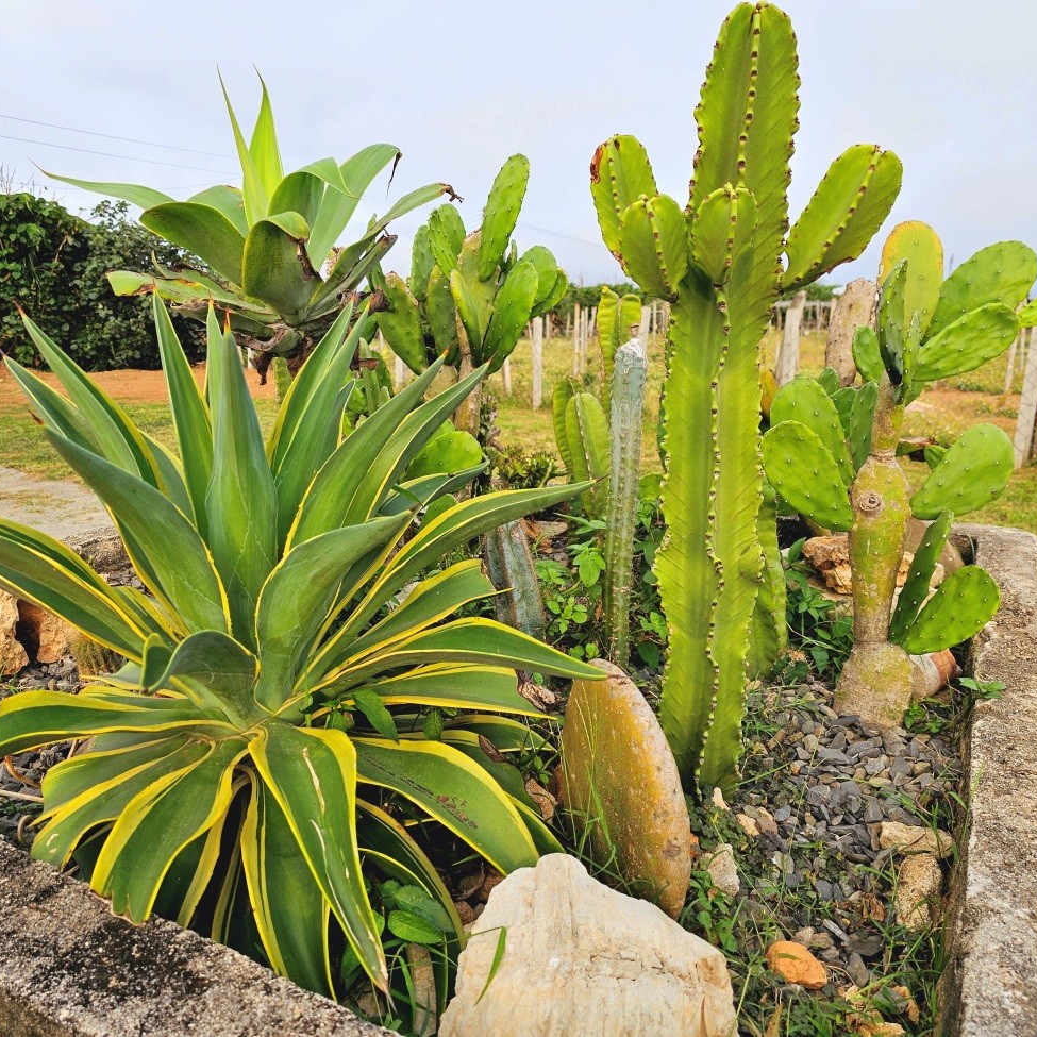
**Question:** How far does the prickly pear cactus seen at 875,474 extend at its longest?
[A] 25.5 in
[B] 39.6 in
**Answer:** [A]

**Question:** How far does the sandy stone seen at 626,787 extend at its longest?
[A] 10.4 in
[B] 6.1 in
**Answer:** [A]

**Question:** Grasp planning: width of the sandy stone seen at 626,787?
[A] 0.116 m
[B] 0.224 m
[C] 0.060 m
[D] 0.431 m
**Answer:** [A]

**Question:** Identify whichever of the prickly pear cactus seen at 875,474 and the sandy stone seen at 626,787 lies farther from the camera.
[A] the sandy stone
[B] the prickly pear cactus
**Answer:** [B]

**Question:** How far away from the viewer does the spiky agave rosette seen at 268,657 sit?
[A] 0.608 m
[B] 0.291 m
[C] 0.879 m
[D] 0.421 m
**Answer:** [C]

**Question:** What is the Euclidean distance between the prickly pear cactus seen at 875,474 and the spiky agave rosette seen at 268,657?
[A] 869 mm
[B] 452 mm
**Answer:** [A]

